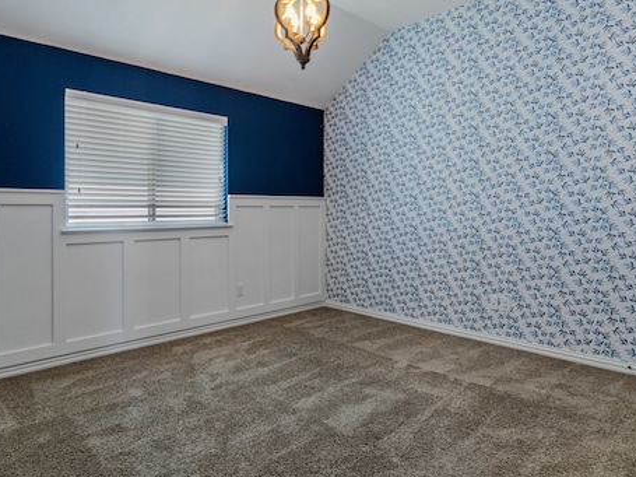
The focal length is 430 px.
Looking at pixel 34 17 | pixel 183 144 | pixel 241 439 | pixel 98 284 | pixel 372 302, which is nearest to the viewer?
pixel 241 439

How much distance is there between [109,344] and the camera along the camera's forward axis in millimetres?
3108

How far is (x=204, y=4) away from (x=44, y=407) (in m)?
2.82

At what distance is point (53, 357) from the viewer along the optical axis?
2.82 m

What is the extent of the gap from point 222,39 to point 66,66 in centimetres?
121

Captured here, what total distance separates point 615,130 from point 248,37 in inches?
109

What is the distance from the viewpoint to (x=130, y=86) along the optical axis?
10.4 ft

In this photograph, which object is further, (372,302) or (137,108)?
(372,302)

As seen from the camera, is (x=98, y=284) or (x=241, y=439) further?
(x=98, y=284)

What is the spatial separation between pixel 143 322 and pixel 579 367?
3.22 metres

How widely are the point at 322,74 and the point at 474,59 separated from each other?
1409 millimetres

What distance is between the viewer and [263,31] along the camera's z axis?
3454 millimetres

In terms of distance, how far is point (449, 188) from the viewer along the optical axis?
12.8 ft

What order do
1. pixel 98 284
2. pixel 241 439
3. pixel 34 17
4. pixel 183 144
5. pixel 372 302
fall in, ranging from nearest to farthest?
pixel 241 439 < pixel 34 17 < pixel 98 284 < pixel 183 144 < pixel 372 302

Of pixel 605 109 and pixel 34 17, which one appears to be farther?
pixel 605 109

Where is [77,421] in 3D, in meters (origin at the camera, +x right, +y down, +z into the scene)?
(-1.23, 0.93, 2.10)

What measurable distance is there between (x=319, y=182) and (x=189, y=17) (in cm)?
231

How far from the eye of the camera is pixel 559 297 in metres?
3.40

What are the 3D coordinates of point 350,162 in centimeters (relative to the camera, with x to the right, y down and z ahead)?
(33, -82, 463)

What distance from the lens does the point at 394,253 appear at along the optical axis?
4305 millimetres

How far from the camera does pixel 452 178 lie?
388 cm

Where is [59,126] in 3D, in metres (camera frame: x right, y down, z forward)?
(-1.82, -0.79, 2.79)

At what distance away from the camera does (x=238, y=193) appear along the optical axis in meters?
4.02
